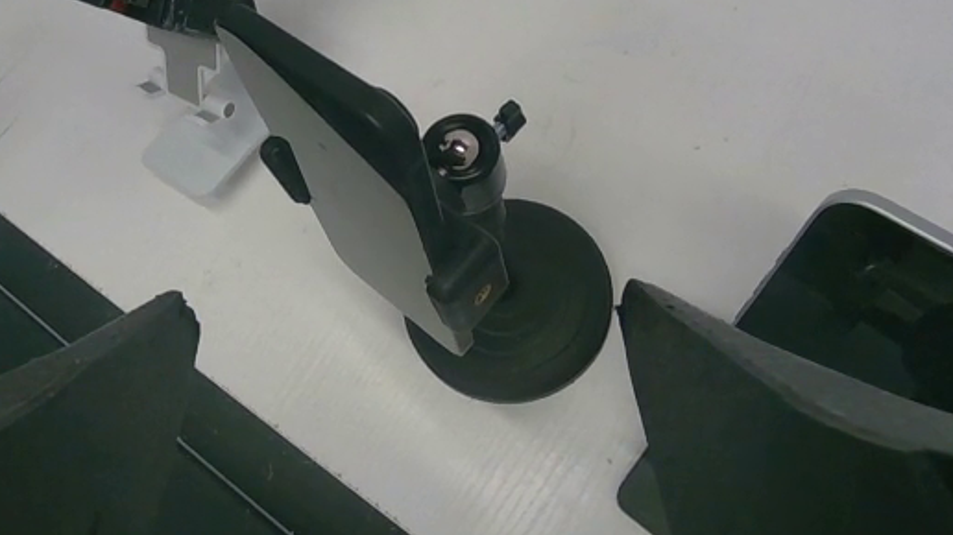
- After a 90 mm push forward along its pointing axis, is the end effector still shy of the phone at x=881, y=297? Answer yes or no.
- no
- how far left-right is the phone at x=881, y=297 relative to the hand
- 142 mm to the right
